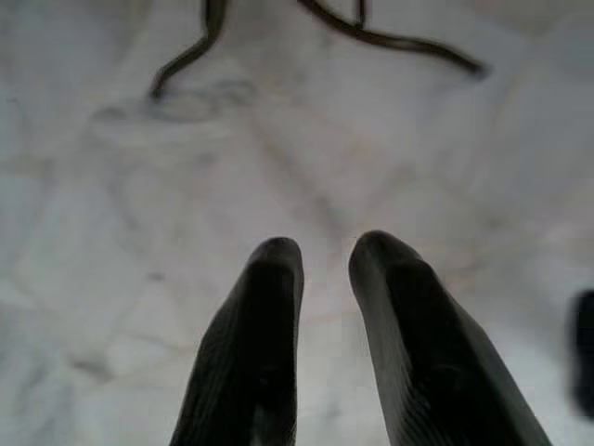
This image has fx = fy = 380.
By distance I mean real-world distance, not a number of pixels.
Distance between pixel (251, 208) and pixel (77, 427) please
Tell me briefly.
Pixel (77, 427) lies at a distance from pixel (251, 208) of about 60.7cm.
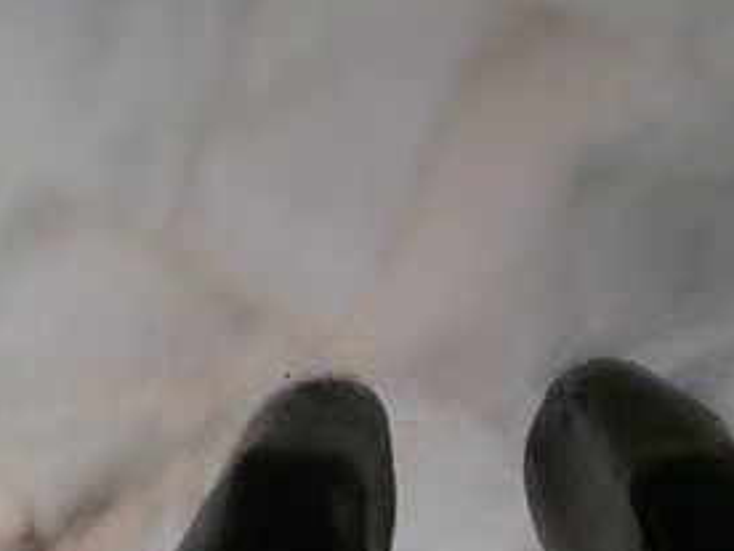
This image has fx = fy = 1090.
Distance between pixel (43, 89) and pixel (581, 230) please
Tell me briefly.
Pixel (581, 230) lies at a distance from pixel (43, 89) of about 40.2cm.
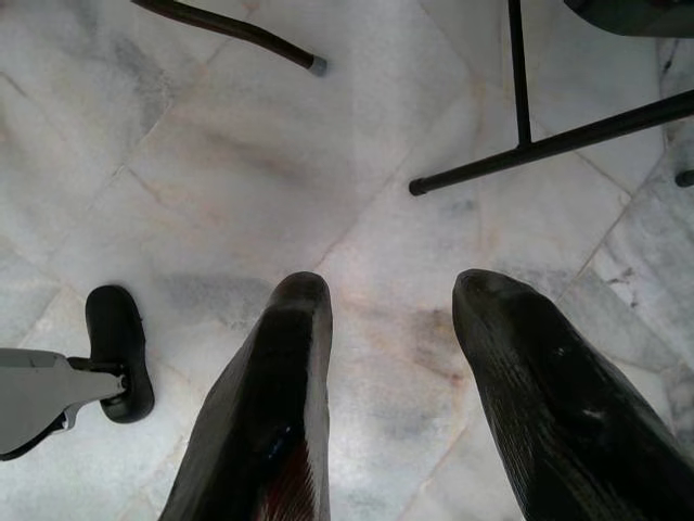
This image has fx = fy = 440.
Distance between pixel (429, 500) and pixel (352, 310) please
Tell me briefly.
Pixel (352, 310) lies at a distance from pixel (429, 500) of about 30.3cm.
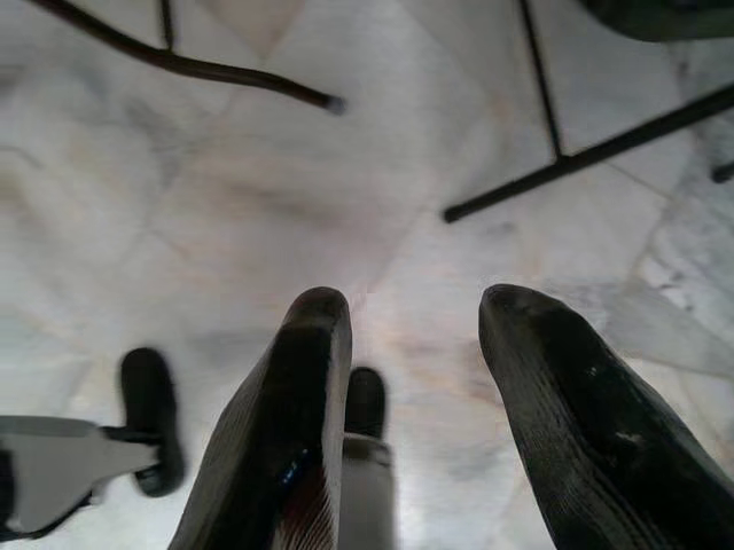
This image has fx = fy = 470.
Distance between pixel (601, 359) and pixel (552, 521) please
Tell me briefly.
Pixel (552, 521) lies at a distance from pixel (601, 359) of about 2.7cm.
